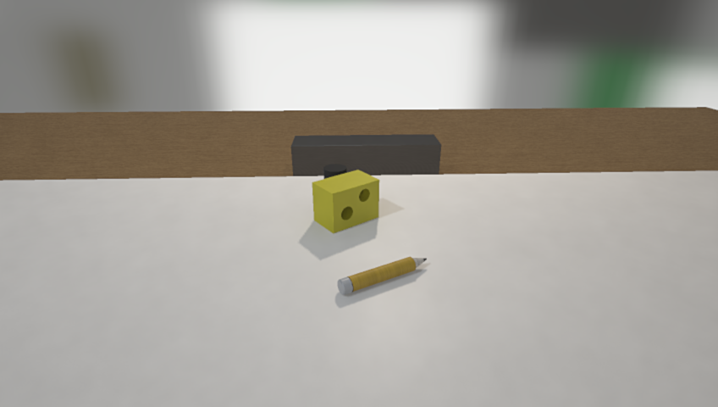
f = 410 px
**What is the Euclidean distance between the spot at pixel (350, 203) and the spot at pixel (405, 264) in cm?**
12

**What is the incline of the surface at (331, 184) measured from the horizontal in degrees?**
0

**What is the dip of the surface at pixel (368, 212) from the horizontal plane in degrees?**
90

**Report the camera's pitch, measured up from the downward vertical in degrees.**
65

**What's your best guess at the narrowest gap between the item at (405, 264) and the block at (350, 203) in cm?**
10

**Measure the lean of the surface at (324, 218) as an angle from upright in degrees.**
0

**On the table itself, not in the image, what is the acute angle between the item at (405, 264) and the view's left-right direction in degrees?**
29

